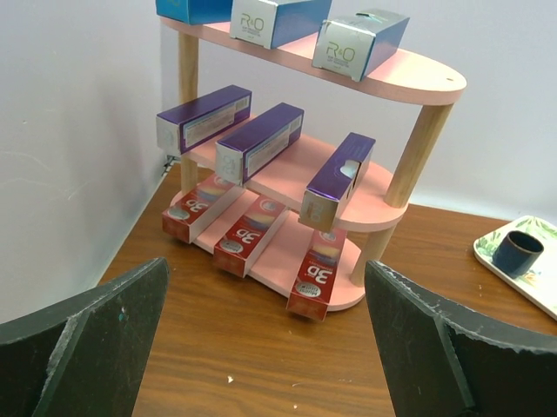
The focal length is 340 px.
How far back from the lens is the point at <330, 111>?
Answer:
Looks like 74.5cm.
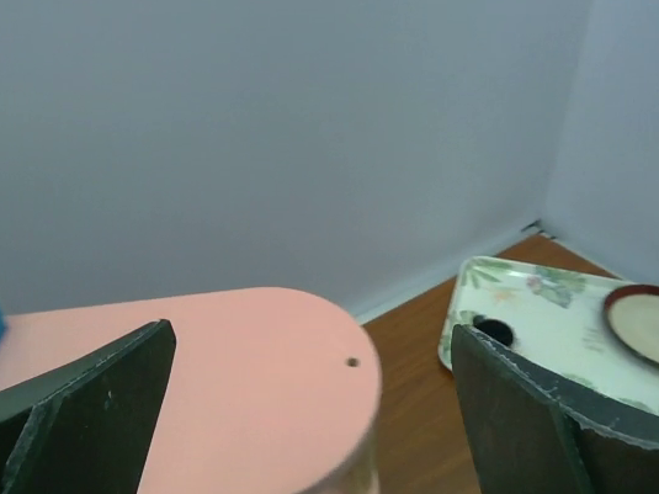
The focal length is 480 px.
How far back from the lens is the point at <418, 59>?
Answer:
Looks like 68.1cm.
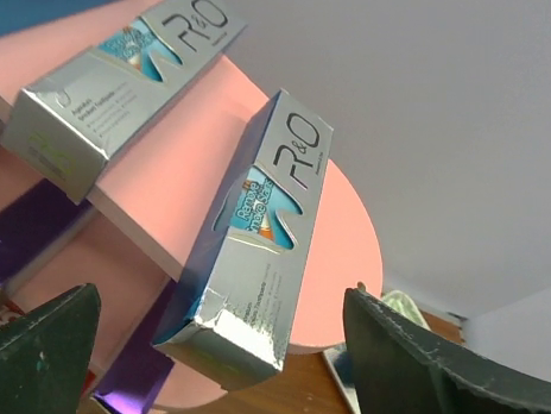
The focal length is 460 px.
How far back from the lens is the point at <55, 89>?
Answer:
Looks like 19.8cm.
